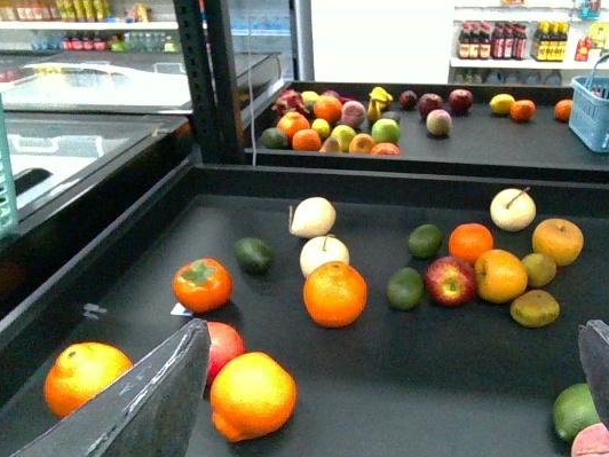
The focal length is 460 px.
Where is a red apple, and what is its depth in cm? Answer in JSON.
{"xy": [451, 281], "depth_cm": 72.5}
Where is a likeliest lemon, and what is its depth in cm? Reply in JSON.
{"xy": [501, 276], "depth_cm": 72.9}
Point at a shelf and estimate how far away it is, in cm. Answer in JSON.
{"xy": [445, 414], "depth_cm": 57.7}
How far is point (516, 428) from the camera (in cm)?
55.8
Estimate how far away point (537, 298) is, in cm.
71.9
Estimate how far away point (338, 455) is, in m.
0.528
